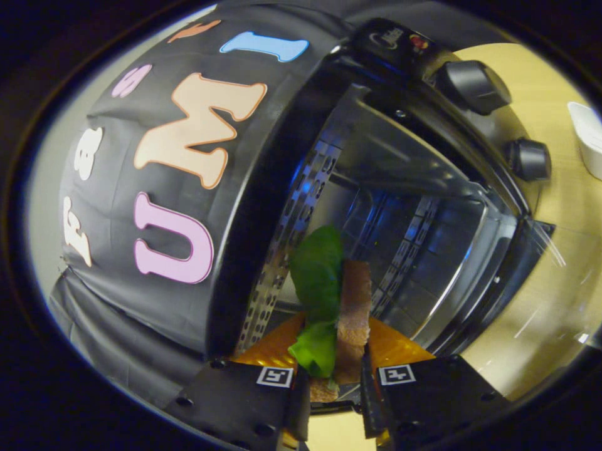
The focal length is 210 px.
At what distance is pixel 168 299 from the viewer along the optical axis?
57.7 cm

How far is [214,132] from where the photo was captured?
1.533 feet

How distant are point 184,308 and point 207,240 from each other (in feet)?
1.06

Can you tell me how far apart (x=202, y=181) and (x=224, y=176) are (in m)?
0.06

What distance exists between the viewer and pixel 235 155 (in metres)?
0.50

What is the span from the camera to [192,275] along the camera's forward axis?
0.57 m

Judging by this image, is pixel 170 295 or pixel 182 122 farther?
pixel 170 295

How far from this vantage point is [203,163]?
0.49 meters

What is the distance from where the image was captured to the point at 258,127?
487mm

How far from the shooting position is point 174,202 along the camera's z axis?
0.50 meters

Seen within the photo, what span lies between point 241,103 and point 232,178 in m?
0.25

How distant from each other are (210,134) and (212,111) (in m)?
0.08

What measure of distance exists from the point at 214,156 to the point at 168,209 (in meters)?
0.22

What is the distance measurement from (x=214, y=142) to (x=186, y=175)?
125 mm

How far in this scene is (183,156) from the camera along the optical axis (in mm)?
470

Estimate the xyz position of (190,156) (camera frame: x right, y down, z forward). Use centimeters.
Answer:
(-30.8, -21.3, 47.4)

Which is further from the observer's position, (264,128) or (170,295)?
(170,295)

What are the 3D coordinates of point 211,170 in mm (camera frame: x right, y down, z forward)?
(-244, -167, 497)

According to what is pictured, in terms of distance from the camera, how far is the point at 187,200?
1.673 feet

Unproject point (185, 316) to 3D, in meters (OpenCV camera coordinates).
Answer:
(-0.446, 0.369, 0.599)
